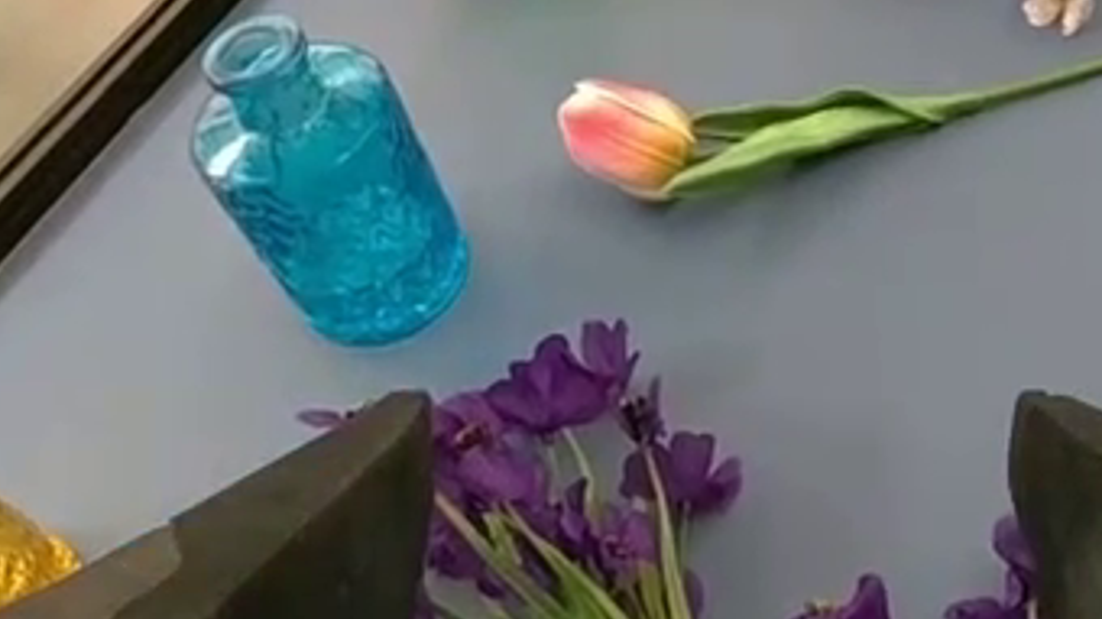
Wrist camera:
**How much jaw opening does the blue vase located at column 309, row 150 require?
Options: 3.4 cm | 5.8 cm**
5.8 cm

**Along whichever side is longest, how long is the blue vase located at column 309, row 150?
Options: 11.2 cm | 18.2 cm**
11.2 cm

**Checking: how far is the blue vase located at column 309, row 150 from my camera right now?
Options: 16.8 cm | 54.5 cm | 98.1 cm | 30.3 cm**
30.3 cm

